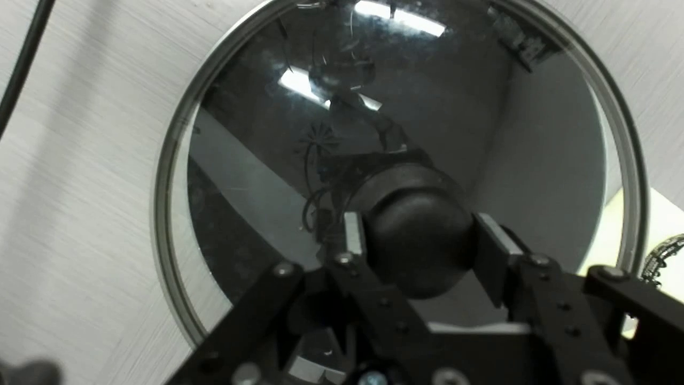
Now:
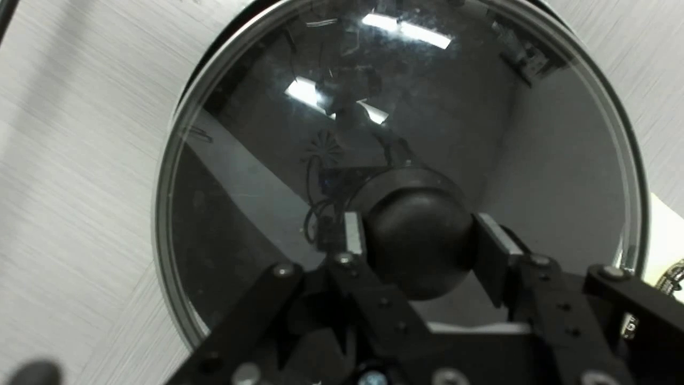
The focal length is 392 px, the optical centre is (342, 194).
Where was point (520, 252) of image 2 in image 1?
on the gripper
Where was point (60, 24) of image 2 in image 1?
[86, 31]
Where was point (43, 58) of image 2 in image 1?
[72, 62]
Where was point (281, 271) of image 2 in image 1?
on the gripper
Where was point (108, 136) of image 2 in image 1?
[133, 133]
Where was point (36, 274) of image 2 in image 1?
[72, 260]
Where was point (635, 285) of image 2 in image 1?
on the gripper
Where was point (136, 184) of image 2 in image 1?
hidden
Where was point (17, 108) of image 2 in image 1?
[50, 109]
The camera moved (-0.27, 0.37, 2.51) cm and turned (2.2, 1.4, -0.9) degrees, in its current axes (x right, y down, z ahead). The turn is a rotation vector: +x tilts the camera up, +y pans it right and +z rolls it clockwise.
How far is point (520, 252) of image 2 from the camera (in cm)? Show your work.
Match in image 1: it moves with the camera, so can't triangulate
Depth by eye ≈ 13.2 cm
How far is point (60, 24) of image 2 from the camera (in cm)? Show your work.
Match in image 1: (86, 31)
Lens distortion: small
Corrected for the turn = (86, 31) rotated by (-2.2, -1.4, 0.9) degrees = (79, 42)
Parallax in x = 79 - 60 = 19 px
Pixels from centre = 79 - 342 = -263 px
Depth = (focal length · move right - pixels from centre · move ahead) / parallax = (392 · (-0.27) - (-263) · 2.51) / 19 = (-105.84 - (-660.13)) / 19 = 554.29 / 19 = 29.2 cm
